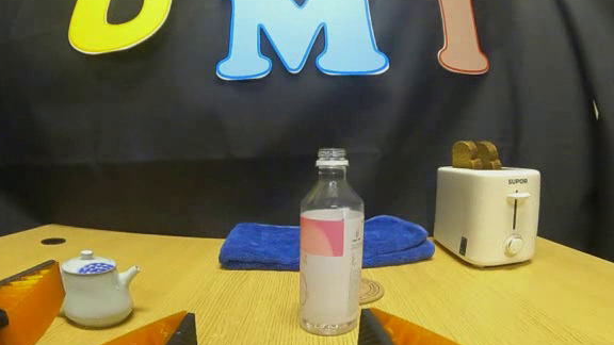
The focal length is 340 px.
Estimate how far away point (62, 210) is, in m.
0.688
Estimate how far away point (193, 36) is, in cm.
66.7
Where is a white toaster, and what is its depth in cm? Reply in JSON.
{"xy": [488, 198], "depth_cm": 41.5}
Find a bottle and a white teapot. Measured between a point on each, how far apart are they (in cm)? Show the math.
Bottle: at (332, 203), depth ≈ 28.4 cm
White teapot: at (95, 283), depth ≈ 27.3 cm
Offset in the image plane ≈ 23.7 cm
Depth offset = 28.4 − 27.3 = 1.1 cm
Distance = √(offset in the image plane² + depth offset²) = √(23.7² + 1.1²) = 23.7 cm
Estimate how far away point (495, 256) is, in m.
0.409
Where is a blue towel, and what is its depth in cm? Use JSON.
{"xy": [260, 246], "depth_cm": 52.1}
